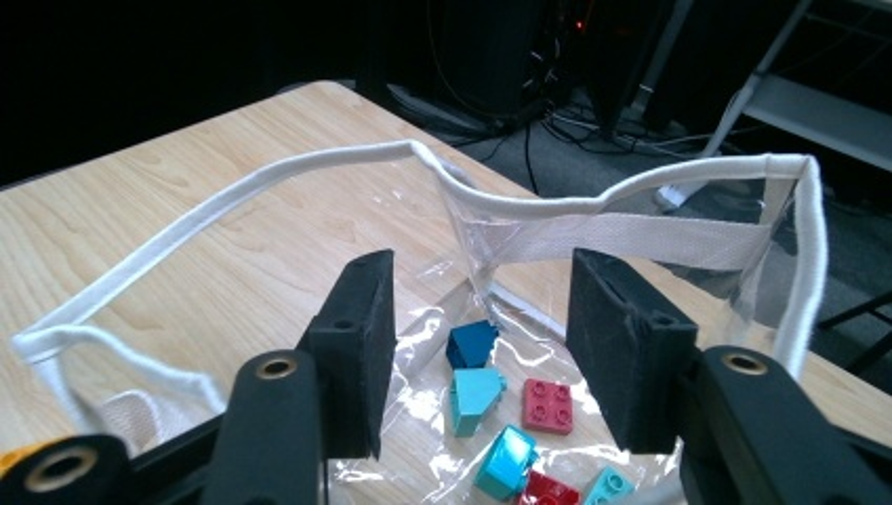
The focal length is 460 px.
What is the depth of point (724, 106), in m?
1.77
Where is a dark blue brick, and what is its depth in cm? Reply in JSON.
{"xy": [472, 341], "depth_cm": 30.8}
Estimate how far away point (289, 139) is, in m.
0.50
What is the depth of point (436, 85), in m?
1.62
